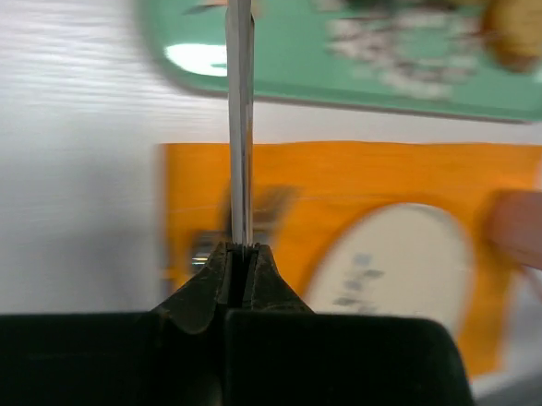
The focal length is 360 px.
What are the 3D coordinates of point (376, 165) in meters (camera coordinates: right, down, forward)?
(0.088, -0.031, 0.307)

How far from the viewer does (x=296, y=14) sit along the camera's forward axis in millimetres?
253

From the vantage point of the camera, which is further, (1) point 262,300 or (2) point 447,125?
(2) point 447,125

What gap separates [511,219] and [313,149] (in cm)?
23.7

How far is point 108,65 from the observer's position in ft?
0.69

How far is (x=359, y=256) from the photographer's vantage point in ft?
1.05

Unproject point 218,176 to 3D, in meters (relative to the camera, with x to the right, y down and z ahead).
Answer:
(-0.036, -0.018, 0.248)

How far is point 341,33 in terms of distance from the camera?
27.1 cm

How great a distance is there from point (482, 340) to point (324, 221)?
0.30m

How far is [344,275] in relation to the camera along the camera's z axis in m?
0.32

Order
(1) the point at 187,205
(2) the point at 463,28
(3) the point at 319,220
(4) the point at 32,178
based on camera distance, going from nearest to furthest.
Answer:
1. (4) the point at 32,178
2. (1) the point at 187,205
3. (3) the point at 319,220
4. (2) the point at 463,28

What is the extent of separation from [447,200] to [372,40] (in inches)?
6.80

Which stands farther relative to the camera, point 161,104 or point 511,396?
point 511,396

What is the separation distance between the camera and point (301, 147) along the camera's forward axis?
10.73 inches

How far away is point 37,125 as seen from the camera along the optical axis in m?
0.20

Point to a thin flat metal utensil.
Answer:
(239,125)

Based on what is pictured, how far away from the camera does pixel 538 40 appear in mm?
336

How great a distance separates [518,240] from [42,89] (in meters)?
0.42
